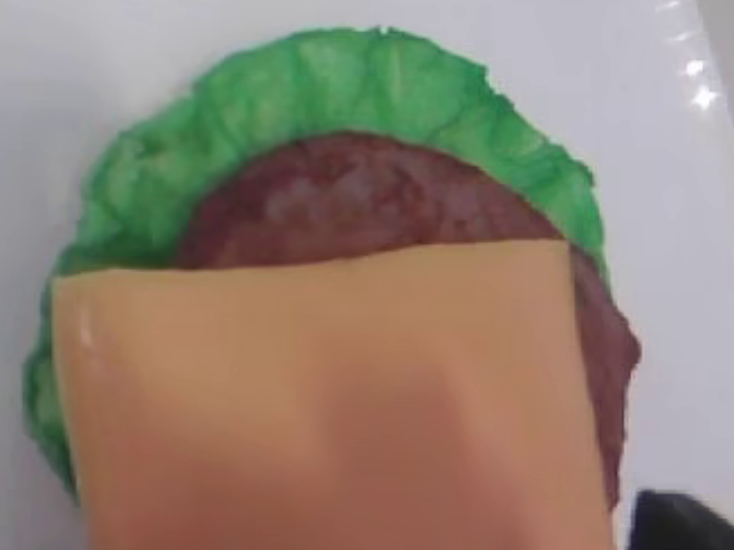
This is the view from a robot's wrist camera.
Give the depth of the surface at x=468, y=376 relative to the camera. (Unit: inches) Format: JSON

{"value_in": 6.0}

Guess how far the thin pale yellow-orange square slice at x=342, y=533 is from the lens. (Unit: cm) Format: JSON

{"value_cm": 14.2}

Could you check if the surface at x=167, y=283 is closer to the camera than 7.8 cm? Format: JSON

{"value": false}

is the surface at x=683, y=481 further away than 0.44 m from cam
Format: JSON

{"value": false}

